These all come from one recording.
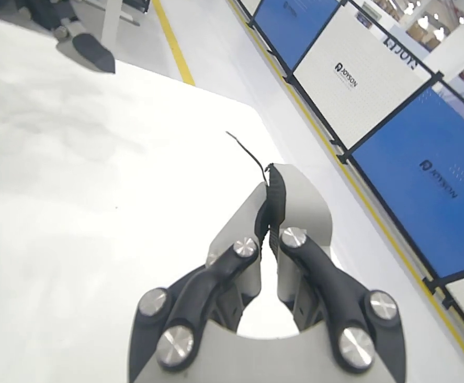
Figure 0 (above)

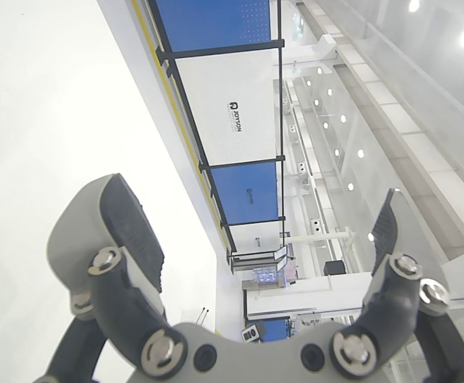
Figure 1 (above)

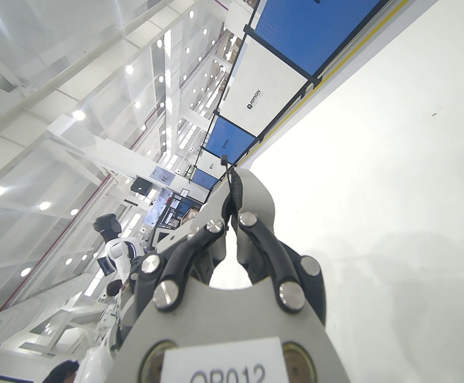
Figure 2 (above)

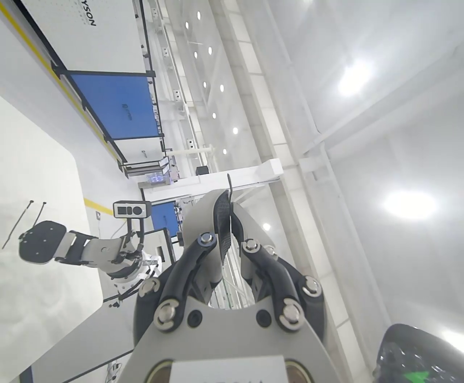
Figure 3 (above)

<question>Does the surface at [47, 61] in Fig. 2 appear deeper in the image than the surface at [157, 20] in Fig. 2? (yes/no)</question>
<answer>No.</answer>
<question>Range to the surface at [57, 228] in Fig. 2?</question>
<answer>5.18 m.</answer>
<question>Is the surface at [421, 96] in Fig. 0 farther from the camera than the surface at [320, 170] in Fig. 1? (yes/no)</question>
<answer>No.</answer>
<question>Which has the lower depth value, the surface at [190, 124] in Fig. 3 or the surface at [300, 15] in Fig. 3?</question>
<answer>The surface at [300, 15] in Fig. 3.</answer>
